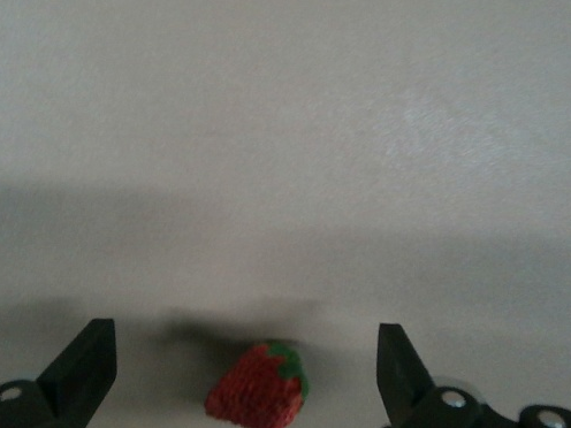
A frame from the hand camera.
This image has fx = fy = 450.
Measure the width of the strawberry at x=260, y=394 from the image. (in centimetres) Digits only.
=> 3.3
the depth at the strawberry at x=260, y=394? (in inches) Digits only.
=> 6.4
